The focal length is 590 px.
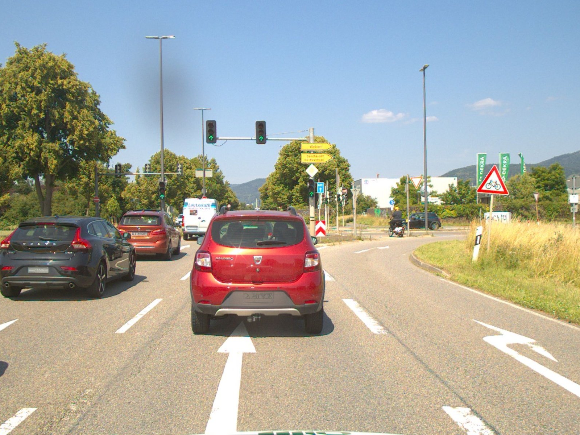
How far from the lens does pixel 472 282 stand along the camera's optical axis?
12919 millimetres

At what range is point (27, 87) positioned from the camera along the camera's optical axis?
2035 inches

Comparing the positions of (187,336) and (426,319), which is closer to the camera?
(187,336)

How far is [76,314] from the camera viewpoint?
349 inches

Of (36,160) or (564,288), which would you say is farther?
(36,160)

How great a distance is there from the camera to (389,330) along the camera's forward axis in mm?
7698

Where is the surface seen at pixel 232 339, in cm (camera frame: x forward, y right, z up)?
(723, -71, -144)

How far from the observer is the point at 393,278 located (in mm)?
13835

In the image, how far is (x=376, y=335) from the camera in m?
7.46

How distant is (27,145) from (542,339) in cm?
5092

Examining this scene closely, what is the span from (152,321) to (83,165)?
6632 centimetres

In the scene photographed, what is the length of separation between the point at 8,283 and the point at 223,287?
15.8 feet

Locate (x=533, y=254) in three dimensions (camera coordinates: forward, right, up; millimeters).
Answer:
(15812, 6485, -935)

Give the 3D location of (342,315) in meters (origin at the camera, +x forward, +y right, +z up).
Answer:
(8.81, 0.78, -1.41)

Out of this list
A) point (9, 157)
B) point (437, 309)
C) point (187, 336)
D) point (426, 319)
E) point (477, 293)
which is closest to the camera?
point (187, 336)

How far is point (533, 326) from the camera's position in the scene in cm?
822

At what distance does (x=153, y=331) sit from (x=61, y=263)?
3061 mm

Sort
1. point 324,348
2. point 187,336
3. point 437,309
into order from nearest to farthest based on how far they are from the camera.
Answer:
point 324,348 < point 187,336 < point 437,309

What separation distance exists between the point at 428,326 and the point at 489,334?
0.88 meters

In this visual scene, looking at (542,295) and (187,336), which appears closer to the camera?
(187,336)

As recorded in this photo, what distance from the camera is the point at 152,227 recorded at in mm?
18231

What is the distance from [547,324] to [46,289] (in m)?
7.97

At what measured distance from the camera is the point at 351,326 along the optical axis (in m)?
8.04
